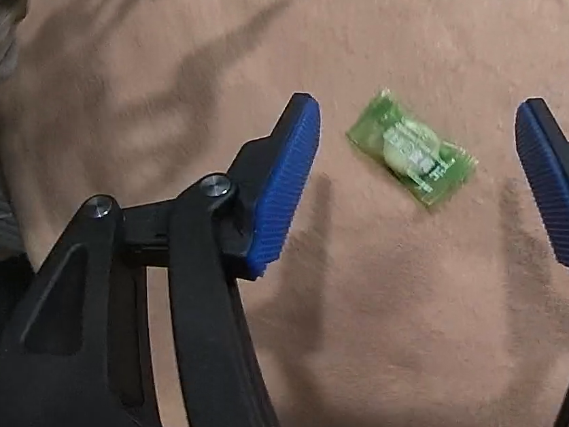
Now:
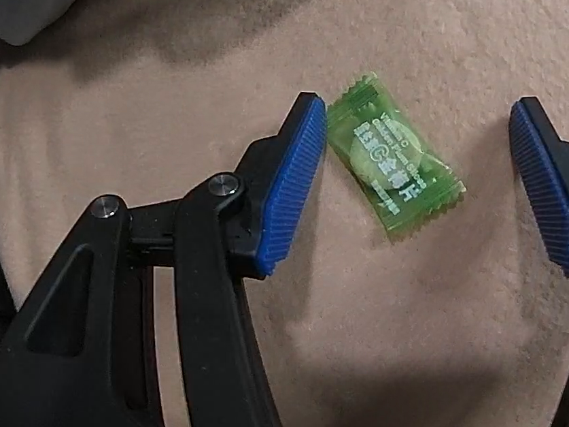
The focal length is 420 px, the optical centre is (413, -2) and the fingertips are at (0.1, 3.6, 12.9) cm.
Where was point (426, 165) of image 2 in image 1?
[444, 151]
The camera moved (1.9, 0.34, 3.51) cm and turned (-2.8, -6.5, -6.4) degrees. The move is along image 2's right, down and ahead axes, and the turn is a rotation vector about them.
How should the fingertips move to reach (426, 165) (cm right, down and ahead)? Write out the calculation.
Match in image 1: (444, 151)
Lens distortion: small
Corrected for the turn = (444, 151) rotated by (2.8, 6.5, 6.4) degrees = (475, 135)
Parallax in x = 475 - 426 = 49 px
Pixels from centre = 475 - 413 = 62 px
Depth = (focal length * move right - pixels from centre * move ahead) / parallax = (420 * 1.9 - 62 * 3.51) / 49 = (798 - 217.62) / 49 = 580.38 / 49 = 11.8 cm
Right of the camera ≈ 0.4 cm
Down from the camera ≈ 5.0 cm
From the fingertips = (right, down, depth) - fingertips = (0.4, 5.0, 11.8) - (0.1, 3.6, 12.9) = (0.3, 1.4, -1.1) cm
Between the fingers? yes
